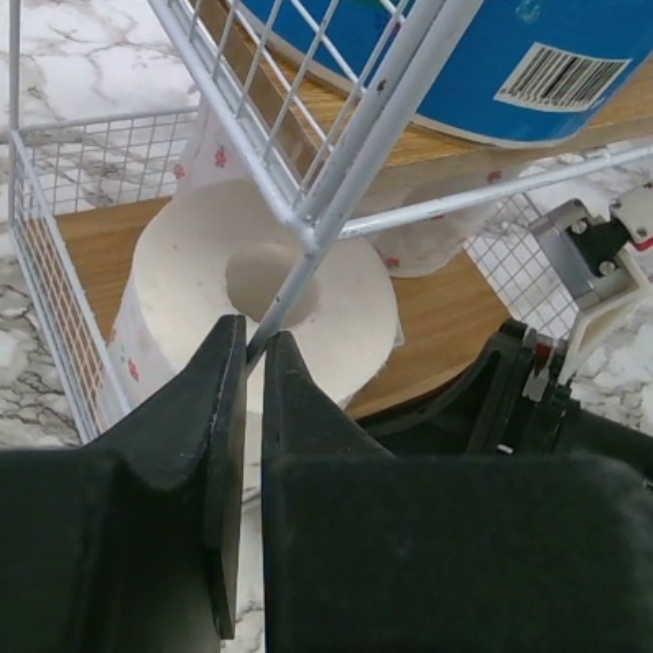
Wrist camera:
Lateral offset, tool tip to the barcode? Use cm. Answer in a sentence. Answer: The side-to-side move that centers the gripper on the barcode is 5.6 cm to the right.
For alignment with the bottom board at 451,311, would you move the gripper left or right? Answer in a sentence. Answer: In the photo, the bottom board at 451,311 is found to the right of the gripper.
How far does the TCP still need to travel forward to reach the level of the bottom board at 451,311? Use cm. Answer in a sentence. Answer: Counting only the direction the gripper points, the bottom board at 451,311 is ahead of the jaw tips by 17.5 cm.
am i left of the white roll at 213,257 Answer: No
